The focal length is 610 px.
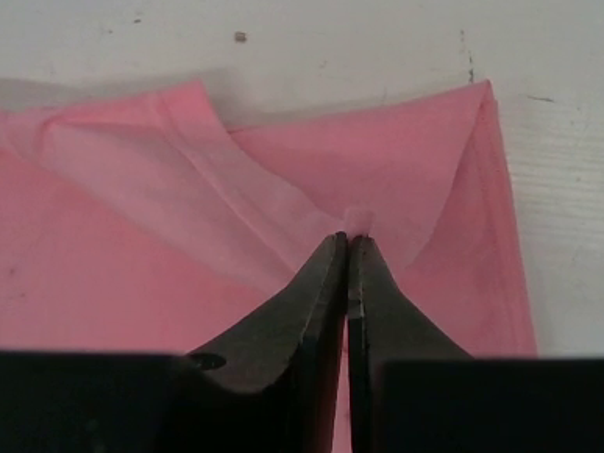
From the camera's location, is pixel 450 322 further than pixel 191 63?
No

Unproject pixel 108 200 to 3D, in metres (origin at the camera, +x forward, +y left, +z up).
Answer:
(0.308, 0.093, 0.013)

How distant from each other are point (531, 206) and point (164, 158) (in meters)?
0.170

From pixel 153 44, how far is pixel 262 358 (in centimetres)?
25.9

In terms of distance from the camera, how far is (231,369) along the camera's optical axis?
0.076 meters

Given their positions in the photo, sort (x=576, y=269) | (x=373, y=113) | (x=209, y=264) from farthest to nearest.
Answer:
(x=209, y=264), (x=373, y=113), (x=576, y=269)

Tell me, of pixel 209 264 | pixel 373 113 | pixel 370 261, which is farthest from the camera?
pixel 209 264

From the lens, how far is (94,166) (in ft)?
1.000

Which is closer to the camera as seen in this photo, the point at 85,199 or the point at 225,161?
the point at 225,161

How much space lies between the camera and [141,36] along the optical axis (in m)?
0.309

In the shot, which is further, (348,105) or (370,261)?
(348,105)

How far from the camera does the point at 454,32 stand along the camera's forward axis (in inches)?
10.41

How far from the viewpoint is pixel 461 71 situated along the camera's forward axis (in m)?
0.264

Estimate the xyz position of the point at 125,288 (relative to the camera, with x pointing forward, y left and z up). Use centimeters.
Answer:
(31.1, 8.5, -2.9)

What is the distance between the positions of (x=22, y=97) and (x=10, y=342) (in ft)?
0.409

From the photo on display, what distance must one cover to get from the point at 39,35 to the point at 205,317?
17.0cm

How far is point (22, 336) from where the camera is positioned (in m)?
0.328

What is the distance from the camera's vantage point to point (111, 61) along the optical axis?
0.314 meters

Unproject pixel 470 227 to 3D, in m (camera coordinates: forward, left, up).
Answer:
(0.263, -0.074, 0.000)

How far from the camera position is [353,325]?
9.6 centimetres

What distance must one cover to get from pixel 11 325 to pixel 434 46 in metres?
0.251

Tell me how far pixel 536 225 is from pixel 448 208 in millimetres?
39

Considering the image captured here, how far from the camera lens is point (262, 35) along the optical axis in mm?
291
